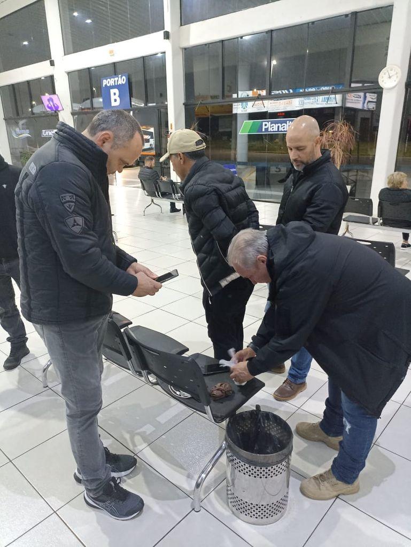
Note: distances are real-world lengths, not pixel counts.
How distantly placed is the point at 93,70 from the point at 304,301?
13348mm

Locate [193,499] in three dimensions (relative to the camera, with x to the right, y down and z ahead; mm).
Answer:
(-55, 1018, 1687)

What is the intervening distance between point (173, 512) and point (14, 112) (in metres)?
18.1

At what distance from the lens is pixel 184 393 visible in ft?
5.65

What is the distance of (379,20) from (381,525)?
8.21 metres

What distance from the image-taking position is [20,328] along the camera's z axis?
9.34ft

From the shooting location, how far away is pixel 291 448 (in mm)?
1535

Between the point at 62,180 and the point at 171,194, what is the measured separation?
7012mm

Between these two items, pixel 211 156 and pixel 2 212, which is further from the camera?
pixel 211 156

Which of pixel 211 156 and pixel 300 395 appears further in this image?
pixel 211 156

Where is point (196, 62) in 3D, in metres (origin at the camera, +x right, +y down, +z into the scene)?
(-0.24, -5.57, 9.86)

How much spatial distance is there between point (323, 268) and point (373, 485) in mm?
1164

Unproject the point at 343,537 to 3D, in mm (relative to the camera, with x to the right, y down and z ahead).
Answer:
(564, 1078, 1528)

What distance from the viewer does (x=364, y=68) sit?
7391mm

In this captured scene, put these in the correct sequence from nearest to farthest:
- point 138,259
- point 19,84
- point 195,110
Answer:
point 138,259 → point 195,110 → point 19,84

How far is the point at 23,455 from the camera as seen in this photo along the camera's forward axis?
77.5 inches

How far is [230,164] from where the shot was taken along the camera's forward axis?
405 inches

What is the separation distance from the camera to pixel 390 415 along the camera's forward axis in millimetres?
2213

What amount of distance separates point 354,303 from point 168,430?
52.5 inches

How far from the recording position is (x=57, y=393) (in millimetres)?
2471

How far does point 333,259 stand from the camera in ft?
4.40

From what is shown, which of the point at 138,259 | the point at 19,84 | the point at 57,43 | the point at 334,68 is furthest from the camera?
the point at 19,84

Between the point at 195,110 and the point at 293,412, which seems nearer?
the point at 293,412
